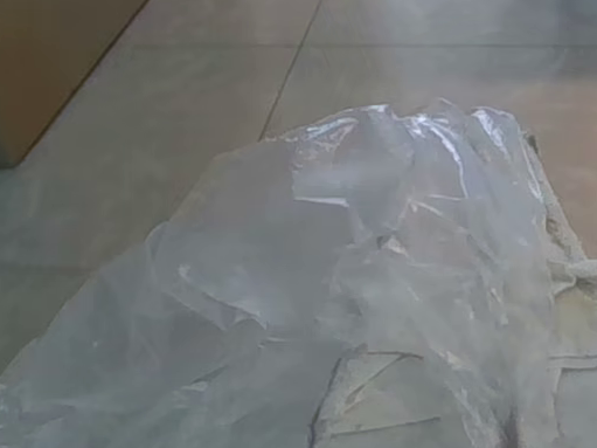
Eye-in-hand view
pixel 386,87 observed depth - 1.3 m
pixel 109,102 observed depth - 1.4 m
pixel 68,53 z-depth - 1.4 m
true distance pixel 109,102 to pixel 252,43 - 0.3 m
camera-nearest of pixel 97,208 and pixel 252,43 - pixel 97,208
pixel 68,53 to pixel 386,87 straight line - 0.6 m
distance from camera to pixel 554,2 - 1.5 m
